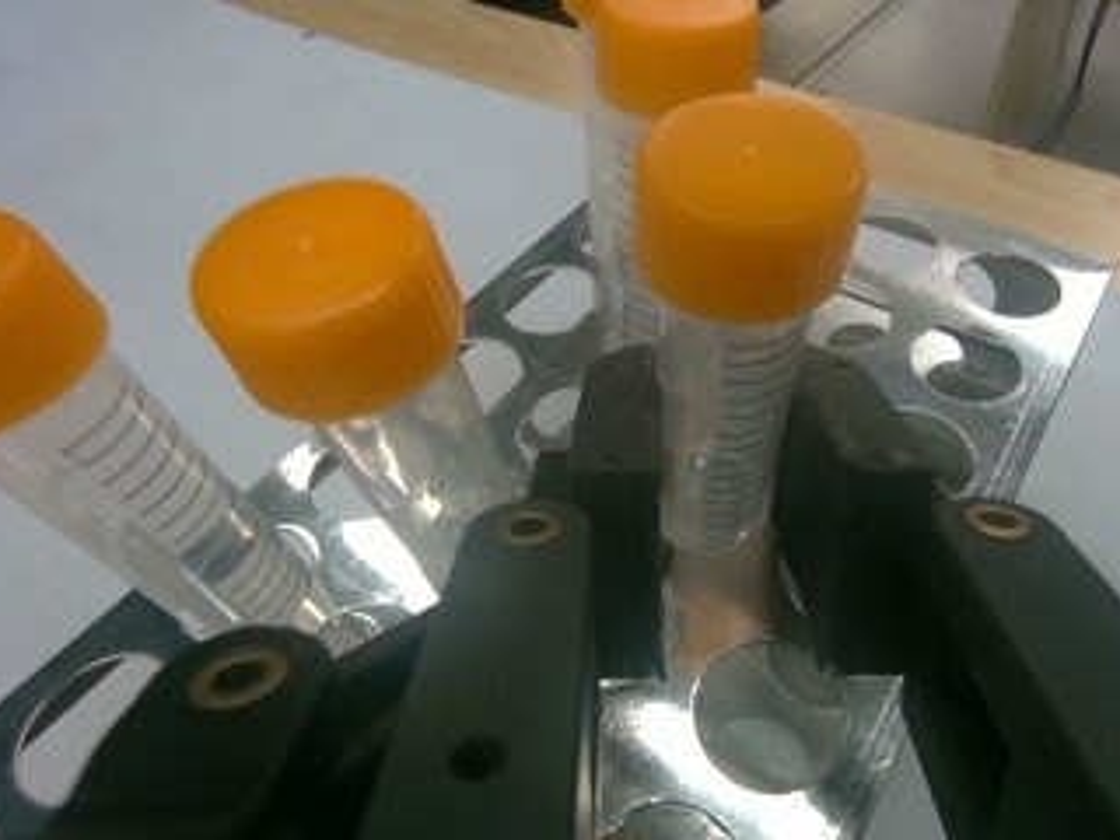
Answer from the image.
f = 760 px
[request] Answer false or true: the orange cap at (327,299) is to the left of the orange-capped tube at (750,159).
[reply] true
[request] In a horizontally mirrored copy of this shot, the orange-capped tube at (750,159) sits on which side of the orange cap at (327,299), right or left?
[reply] left
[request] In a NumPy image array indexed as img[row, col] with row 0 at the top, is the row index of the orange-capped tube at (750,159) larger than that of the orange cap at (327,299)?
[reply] no
